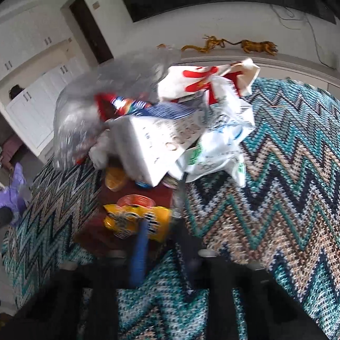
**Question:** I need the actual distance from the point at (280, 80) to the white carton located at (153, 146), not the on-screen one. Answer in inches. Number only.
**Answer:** 12.5

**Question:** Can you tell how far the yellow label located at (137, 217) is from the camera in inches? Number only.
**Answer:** 3.9

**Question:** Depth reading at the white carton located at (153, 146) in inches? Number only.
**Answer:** 4.2

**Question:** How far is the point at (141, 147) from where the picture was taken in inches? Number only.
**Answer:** 4.0

